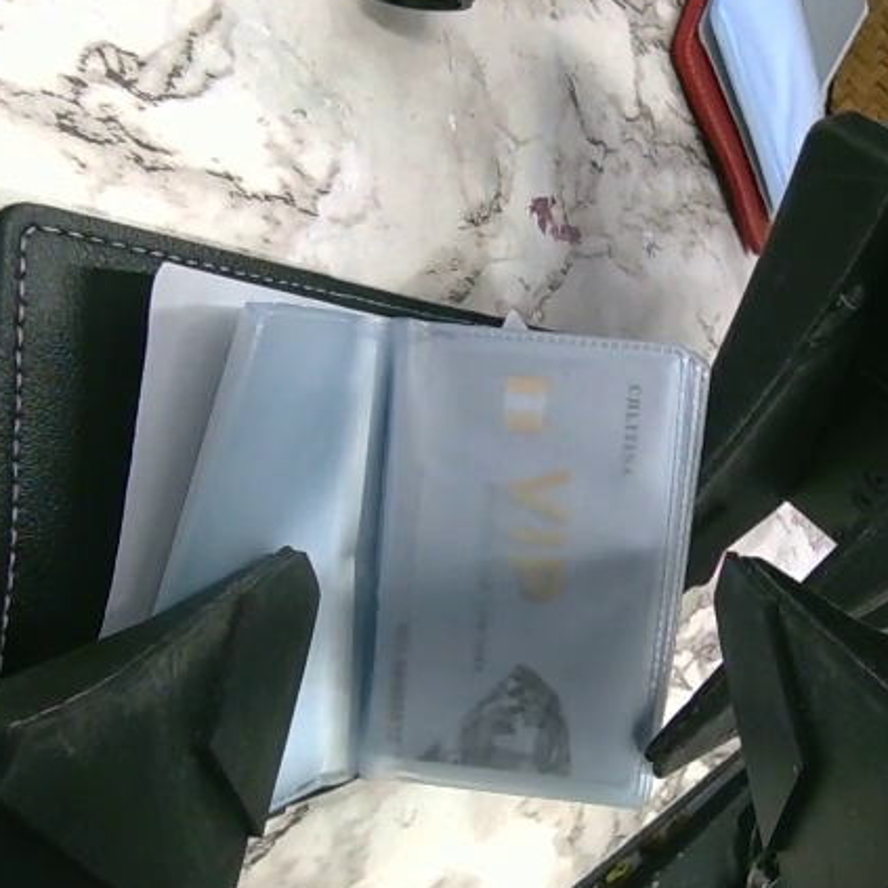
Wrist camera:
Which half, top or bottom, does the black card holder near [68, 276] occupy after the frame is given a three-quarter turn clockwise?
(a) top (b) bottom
b
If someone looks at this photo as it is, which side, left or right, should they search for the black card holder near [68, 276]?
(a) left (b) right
a
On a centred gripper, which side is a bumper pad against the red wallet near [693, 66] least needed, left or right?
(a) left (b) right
a
